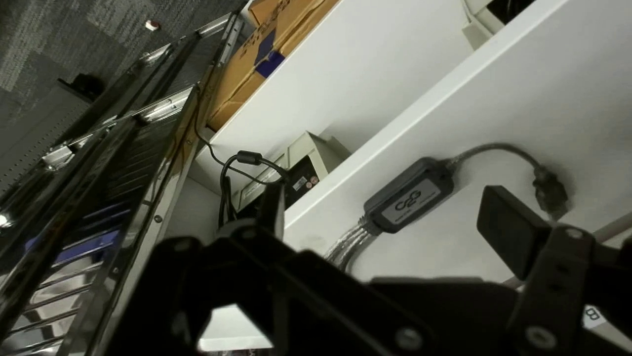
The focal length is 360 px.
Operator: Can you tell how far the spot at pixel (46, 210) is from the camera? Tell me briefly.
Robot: Roughly 0.570 m.
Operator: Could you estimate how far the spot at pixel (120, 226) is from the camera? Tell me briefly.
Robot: Its depth is about 0.431 m.
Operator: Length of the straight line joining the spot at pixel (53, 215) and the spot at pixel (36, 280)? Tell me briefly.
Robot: 0.141 m
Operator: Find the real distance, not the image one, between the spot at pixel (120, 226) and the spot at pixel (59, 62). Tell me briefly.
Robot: Straight line: 1.455 m.
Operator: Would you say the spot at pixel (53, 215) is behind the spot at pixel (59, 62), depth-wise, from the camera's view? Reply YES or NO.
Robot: NO.
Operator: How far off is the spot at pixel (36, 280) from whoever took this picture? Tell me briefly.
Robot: 0.422 m from the camera.
